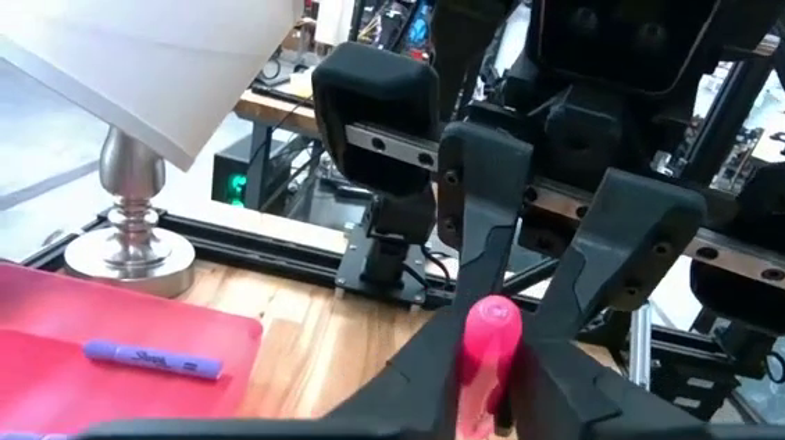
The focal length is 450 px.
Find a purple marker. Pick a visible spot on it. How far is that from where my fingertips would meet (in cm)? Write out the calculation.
Where the fingertips would meet: pixel (488, 332), depth ≈ 11.0 cm
Purple marker: pixel (150, 362), depth ≈ 41.5 cm
Forward = object depth - fingertip depth = 41.5 - 11.0 = 30.5 cm
Right of the fingertips ≈ -28.6 cm
Down from the fingertips ≈ 8.2 cm
Total distance = √(forward² + right² + down²) = √(30.5² + (-28.6)² + 8.2²) = 42.6 cm
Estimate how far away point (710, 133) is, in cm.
54.8
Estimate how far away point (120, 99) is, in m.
0.33
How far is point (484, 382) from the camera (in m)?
0.09
